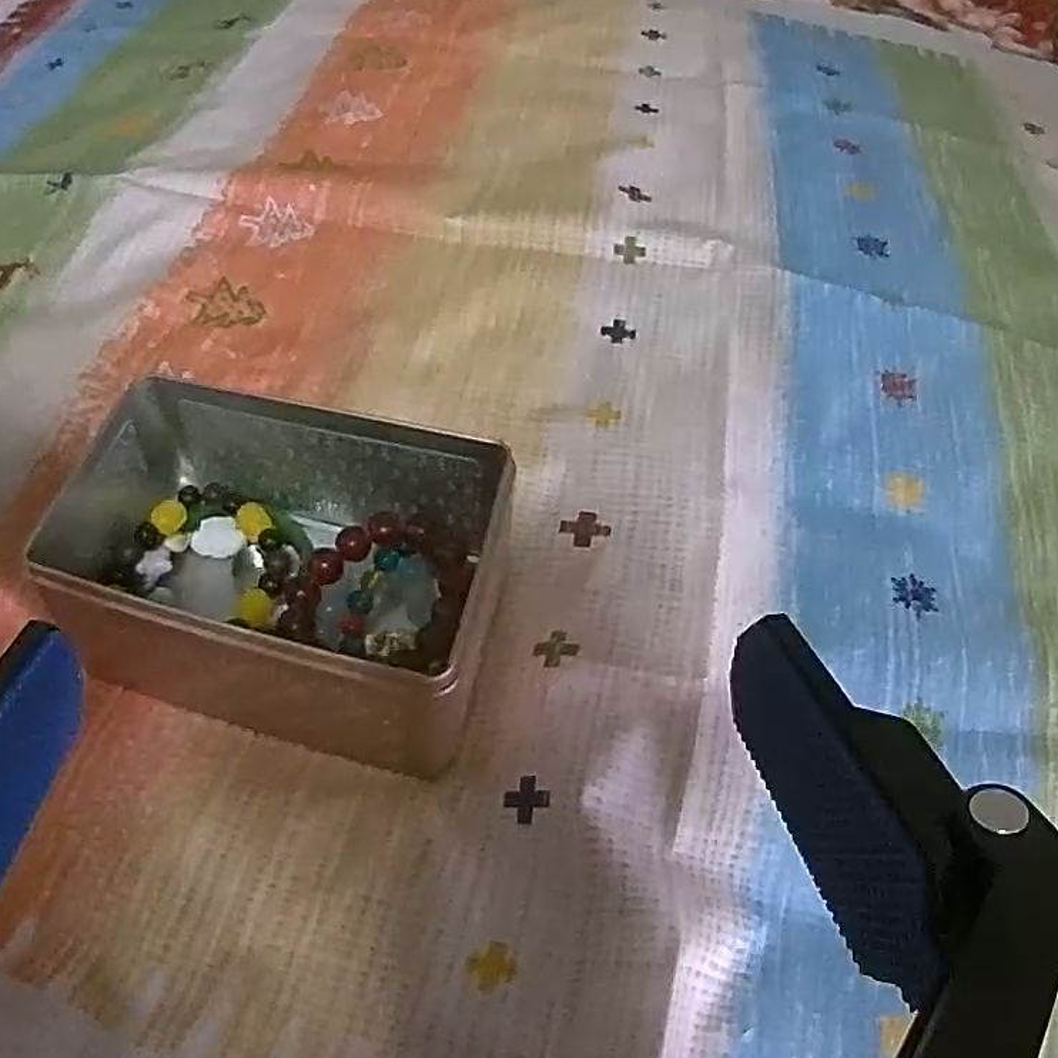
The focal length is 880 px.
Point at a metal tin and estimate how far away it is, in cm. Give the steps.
Pixel: (332, 465)
Endpoints: (227, 720), (303, 405)
Apparent size = √((303 − 227)² + (720 − 405)²) = 324 px
True size ≈ 11.0 cm
Depth = focal length × true size ÷ apparent size = 880 × 11.0 ÷ 324 = 29.9 cm
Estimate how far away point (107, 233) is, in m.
0.47
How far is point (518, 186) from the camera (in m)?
0.49
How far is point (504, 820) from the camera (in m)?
0.25
